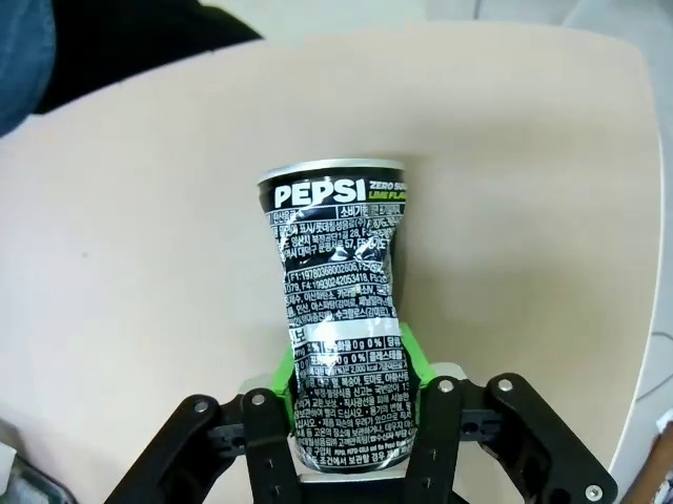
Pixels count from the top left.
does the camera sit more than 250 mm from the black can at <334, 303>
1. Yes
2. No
2
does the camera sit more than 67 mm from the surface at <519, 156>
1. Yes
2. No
1
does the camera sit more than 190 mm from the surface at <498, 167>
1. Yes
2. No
2
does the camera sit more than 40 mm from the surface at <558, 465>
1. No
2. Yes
2
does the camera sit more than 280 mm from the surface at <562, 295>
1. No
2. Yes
1
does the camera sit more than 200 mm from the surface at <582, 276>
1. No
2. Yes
1
